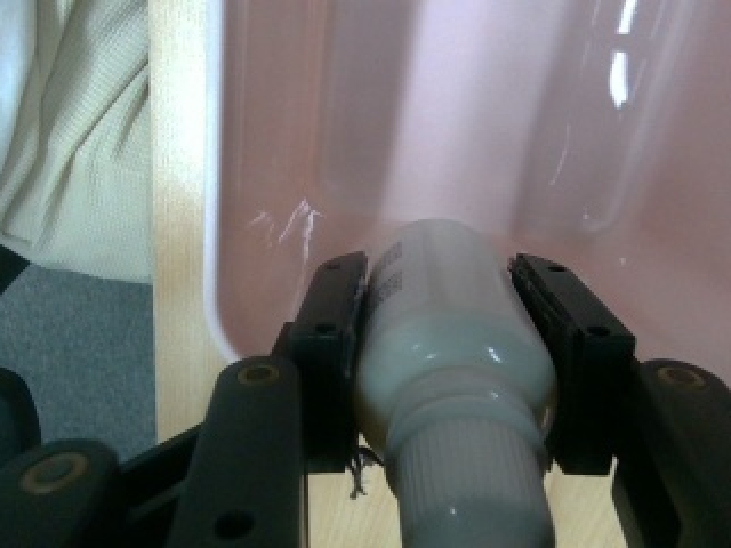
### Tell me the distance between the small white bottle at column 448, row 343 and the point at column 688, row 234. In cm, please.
15.8 centimetres

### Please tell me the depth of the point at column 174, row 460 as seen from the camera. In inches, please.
2.8 inches

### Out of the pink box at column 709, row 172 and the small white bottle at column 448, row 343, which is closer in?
the small white bottle

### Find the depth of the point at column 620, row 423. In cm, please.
7.4 centimetres

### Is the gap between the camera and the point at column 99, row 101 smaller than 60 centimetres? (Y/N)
Y

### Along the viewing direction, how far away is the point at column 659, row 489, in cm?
6.3 centimetres

